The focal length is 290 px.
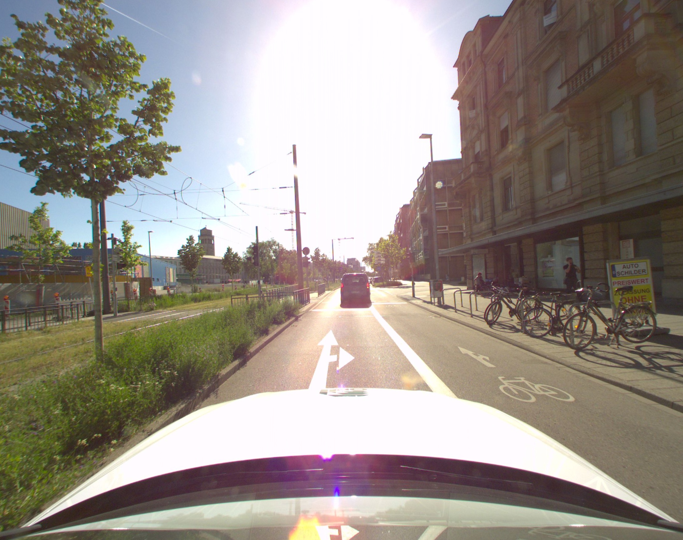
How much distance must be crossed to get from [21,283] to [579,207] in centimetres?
3812

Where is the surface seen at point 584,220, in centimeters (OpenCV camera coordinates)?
(938, -186, 1133)

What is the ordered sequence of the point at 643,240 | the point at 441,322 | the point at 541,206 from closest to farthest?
the point at 441,322
the point at 643,240
the point at 541,206

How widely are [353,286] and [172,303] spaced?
45.1 ft

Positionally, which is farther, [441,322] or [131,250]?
[131,250]

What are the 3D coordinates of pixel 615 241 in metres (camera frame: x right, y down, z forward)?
(11.05, -1.12, 11.83)

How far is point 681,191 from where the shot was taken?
7871mm

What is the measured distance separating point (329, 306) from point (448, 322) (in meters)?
7.12

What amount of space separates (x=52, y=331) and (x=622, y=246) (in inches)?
891

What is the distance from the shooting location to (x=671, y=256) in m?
9.59

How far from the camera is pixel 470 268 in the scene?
2377 cm

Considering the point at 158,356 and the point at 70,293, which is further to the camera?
the point at 70,293

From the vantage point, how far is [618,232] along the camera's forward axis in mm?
11876

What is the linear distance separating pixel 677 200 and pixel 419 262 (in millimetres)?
52138

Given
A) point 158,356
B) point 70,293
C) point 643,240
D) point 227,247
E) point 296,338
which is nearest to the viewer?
point 158,356

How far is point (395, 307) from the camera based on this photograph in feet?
46.7

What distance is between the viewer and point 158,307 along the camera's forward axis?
1933 centimetres

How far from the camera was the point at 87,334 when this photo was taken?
954cm

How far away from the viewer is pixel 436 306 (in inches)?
550

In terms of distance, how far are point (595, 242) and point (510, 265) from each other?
6.78 metres

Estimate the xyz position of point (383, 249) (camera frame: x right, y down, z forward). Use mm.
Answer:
(6766, -3246, 47291)

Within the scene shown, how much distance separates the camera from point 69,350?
292 inches
